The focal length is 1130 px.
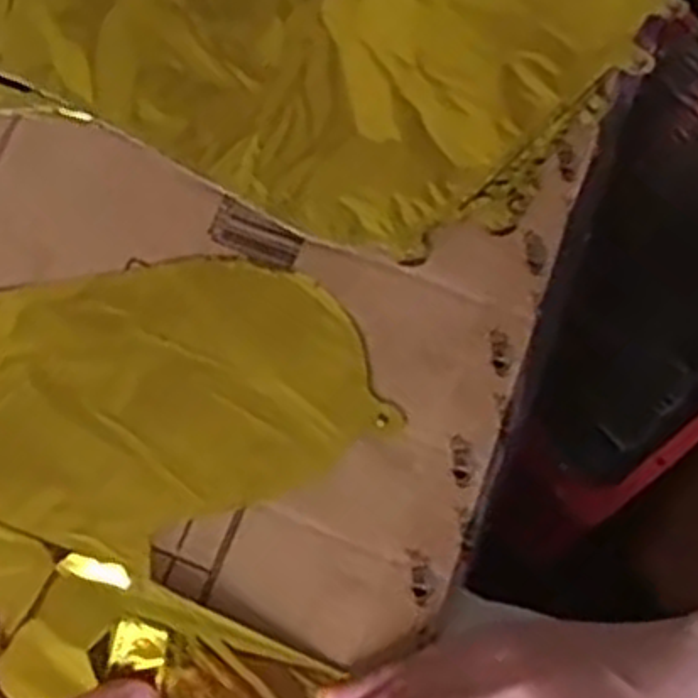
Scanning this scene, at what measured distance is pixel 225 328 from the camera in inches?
18.47

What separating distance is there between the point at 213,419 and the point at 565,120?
8.59 inches

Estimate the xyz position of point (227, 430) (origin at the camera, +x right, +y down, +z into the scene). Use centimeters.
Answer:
(-4.9, 3.3, 45.2)

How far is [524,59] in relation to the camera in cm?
54.7

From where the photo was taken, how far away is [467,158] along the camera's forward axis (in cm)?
52.2

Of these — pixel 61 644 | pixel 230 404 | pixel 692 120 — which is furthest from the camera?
pixel 692 120

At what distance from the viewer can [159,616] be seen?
0.414 meters

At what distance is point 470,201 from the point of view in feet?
1.674

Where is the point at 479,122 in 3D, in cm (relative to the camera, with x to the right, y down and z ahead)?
(5.8, -10.3, 52.8)

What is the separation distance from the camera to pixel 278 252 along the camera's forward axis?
491mm

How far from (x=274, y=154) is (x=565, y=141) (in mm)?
134

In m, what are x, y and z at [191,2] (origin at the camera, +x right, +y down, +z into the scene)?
(-0.073, -0.159, 0.517)

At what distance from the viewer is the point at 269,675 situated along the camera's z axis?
414 millimetres

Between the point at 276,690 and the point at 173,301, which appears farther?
the point at 173,301

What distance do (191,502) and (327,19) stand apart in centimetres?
24.2

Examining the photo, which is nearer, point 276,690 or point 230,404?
point 276,690

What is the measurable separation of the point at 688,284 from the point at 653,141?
109mm

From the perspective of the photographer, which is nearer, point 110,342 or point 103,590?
point 103,590

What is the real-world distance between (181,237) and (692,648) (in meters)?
0.257

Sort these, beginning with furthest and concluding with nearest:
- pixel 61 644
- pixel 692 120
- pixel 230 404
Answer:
pixel 692 120, pixel 230 404, pixel 61 644

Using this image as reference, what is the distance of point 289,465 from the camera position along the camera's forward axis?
0.449 meters

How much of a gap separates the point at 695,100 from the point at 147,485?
58.7 centimetres

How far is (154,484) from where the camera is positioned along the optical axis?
439mm
